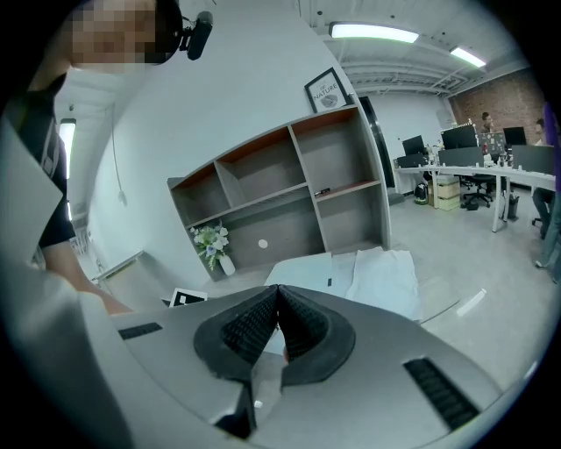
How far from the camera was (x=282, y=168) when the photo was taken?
556mm

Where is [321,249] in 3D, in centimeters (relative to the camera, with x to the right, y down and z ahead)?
(19.8, 14.2, 63.6)

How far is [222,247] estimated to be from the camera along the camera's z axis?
54.6cm

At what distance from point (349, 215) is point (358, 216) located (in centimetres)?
4.3

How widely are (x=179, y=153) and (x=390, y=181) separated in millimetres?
4105

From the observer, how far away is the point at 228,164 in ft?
1.78

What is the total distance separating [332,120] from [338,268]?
22.50 inches

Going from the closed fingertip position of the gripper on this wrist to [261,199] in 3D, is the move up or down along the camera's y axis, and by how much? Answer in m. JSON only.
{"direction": "up", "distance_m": 0.132}

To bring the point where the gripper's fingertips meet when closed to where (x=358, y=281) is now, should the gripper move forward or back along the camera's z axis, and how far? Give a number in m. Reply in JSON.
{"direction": "forward", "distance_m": 0.259}

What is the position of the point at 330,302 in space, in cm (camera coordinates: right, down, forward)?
(3.0, 5.0, 7.1)

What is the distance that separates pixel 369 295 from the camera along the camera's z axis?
307mm

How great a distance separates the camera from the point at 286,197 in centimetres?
58.6

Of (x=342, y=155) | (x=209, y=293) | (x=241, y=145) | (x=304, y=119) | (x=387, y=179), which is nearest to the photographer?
(x=304, y=119)

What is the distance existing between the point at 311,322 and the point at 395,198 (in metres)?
3.94

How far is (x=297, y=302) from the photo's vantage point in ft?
0.26

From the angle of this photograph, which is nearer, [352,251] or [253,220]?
[352,251]

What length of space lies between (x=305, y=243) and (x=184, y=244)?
80.1 cm

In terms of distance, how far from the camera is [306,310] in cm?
7.0

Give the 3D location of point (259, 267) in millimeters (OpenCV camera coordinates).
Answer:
(-121, 253, 683)

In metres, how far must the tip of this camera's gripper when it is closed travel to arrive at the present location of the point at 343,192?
0.41

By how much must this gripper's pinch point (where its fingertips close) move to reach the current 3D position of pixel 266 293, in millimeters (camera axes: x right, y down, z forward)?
(-5, 2, -15)

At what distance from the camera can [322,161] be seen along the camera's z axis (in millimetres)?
522

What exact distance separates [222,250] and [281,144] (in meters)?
0.54

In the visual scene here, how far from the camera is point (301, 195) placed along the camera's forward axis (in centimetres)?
57.4

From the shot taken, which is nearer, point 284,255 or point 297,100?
point 297,100

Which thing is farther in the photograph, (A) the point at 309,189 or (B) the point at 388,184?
(B) the point at 388,184

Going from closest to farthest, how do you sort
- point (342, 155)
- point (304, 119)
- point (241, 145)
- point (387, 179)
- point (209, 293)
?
point (304, 119) → point (241, 145) → point (342, 155) → point (209, 293) → point (387, 179)
